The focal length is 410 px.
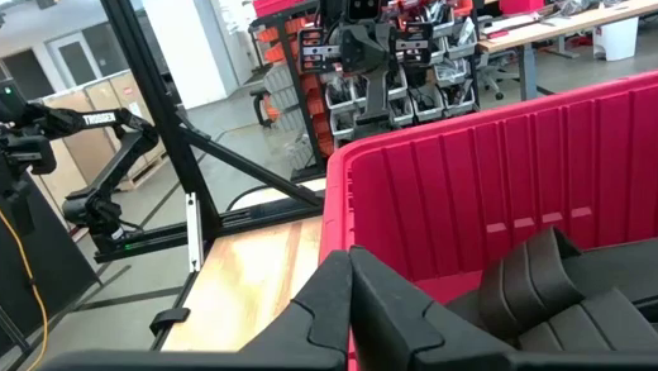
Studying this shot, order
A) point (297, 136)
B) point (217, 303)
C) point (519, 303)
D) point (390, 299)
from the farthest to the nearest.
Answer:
point (297, 136)
point (217, 303)
point (519, 303)
point (390, 299)

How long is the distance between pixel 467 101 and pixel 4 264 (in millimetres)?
2660

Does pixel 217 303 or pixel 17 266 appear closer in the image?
pixel 217 303

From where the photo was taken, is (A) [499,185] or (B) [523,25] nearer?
(A) [499,185]

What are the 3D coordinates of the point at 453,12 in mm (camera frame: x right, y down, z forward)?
(640, -895, 2173)

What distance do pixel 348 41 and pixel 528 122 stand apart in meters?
0.232

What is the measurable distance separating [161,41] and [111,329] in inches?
150.20

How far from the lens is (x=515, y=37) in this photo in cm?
221.9

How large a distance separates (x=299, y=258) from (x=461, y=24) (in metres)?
1.919

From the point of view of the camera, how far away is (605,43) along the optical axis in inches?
142.86

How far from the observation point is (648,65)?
3.334 m

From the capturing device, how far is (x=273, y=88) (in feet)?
9.405

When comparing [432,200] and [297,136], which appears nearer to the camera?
[432,200]

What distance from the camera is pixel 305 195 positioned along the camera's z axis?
0.807 m

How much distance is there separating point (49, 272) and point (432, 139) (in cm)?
251.9

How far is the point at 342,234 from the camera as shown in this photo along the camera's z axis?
1.037ft

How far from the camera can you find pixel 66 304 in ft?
7.480

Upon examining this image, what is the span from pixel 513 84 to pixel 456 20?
179.8cm

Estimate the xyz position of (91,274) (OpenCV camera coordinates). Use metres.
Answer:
(-1.501, 0.560, 2.475)

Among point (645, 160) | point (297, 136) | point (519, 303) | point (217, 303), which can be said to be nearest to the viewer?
point (519, 303)

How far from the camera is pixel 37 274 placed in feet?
7.078

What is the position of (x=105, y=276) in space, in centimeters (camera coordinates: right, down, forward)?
(-147.0, 59.9, 258.0)

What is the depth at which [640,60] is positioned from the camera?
346.1cm
